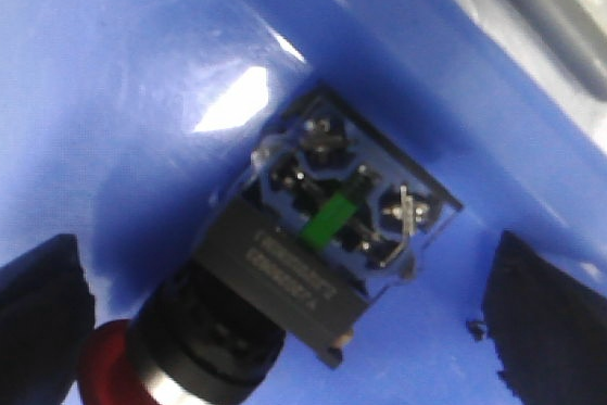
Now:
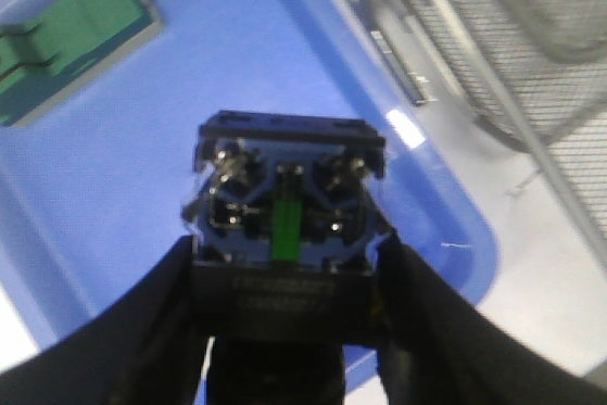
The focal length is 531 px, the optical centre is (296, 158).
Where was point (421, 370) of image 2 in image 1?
on the gripper
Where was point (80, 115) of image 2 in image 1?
out of view
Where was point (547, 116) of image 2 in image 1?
out of view
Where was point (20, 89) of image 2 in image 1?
out of view
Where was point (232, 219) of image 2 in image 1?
moved
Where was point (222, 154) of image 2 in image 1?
moved
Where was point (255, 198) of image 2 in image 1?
moved
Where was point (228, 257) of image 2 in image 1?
moved
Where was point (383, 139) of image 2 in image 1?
moved
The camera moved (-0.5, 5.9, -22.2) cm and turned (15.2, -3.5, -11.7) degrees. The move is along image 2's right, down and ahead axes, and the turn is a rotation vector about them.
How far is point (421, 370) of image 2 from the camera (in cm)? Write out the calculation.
Same point in image 1: it moves with the camera, so can't triangulate
Estimated depth ~ 8.9 cm
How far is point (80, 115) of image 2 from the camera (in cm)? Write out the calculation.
Same point in image 1: out of view, so can't triangulate
Estimated depth ~ 36.1 cm
